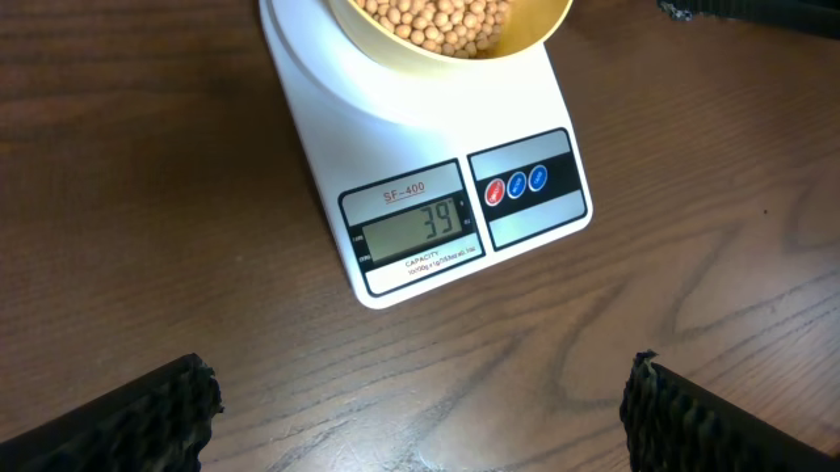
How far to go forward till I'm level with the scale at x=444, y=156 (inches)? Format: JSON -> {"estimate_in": 5.9}
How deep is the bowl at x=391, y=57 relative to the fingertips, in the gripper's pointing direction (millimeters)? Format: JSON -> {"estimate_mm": 120}
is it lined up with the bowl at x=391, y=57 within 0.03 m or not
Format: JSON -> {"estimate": false}
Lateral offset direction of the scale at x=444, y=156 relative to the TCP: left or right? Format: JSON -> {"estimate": "right"}
